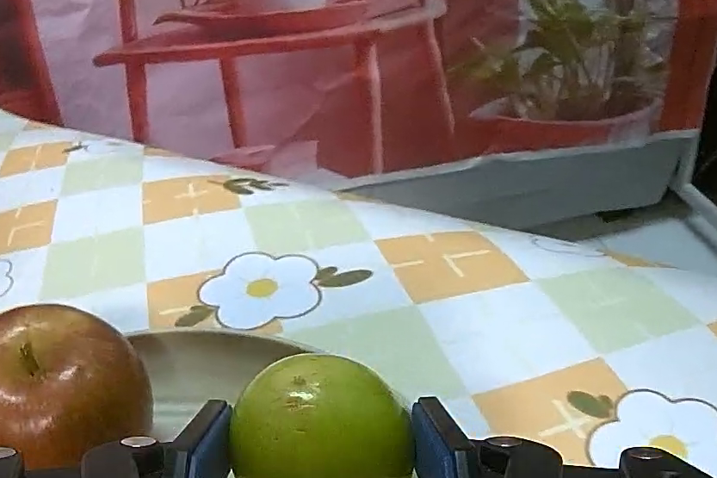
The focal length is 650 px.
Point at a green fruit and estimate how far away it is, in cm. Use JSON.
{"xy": [320, 443], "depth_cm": 11.9}
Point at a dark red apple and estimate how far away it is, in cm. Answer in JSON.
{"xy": [43, 381], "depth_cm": 16.4}
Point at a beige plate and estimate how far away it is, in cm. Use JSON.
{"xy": [191, 365], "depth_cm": 21.5}
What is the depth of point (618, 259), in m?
0.29
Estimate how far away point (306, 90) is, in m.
0.84
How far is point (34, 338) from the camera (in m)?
0.17
